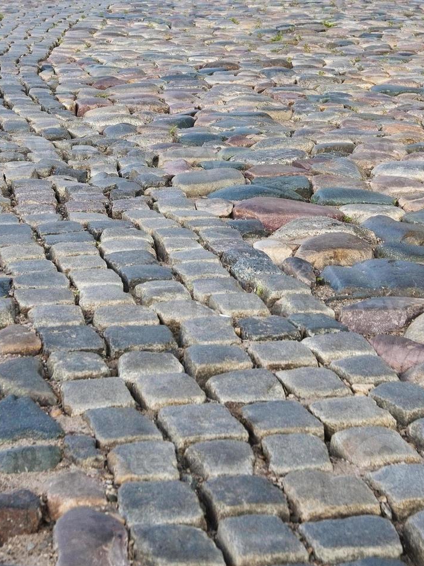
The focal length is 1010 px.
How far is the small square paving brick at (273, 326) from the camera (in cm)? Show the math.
Opposite edges: (239, 330), (299, 329)
True span ~ 16.6 cm
Span in the image = sqrt((299 - 239)**2 + (330 - 329)**2) = 60 px
Depth = focal length * true span / span in the image = 1010 * 16.6 / 60 = 279.4 cm
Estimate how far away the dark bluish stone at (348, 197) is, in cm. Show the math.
Opposite edges: (311, 197), (393, 197)
True span ~ 32.7 cm
Span in the image = 393 - 311 = 82 px
Depth = focal length * true span / span in the image = 1010 * 32.7 / 82 = 402.8 cm
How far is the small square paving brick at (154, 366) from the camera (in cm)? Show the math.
Opposite edges: (117, 369), (177, 358)
True span ~ 15.2 cm
Span in the image = sqrt((177 - 117)**2 + (369 - 358)**2) = 61 px
Depth = focal length * true span / span in the image = 1010 * 15.2 / 61 = 251.7 cm
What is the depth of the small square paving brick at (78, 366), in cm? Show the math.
Opposite edges: (48, 367), (106, 362)
True span ~ 14.3 cm
Span in the image = sqrt((106 - 48)**2 + (367 - 362)**2) = 58 px
Depth = focal length * true span / span in the image = 1010 * 14.3 / 58 = 249.0 cm
